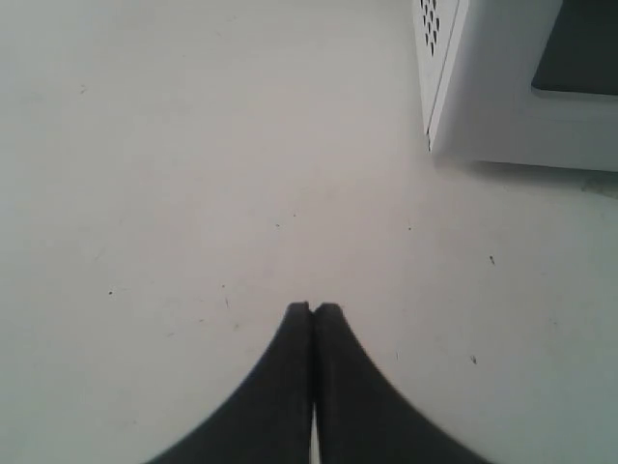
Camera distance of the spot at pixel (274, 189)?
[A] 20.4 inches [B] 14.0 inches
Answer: [B] 14.0 inches
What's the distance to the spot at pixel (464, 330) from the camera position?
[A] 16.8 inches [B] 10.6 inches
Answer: [B] 10.6 inches
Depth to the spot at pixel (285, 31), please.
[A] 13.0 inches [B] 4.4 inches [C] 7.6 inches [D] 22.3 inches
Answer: [D] 22.3 inches
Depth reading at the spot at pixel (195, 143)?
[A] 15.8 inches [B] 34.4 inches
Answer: [A] 15.8 inches
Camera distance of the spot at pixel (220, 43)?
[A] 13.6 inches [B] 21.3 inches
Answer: [B] 21.3 inches
